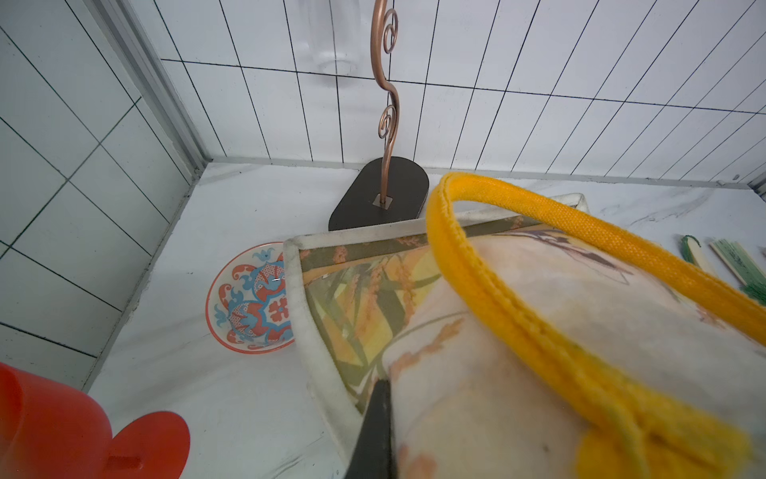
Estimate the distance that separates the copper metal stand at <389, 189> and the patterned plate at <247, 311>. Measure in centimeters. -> 25.4 cm.
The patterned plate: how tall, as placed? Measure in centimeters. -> 4.9 cm.
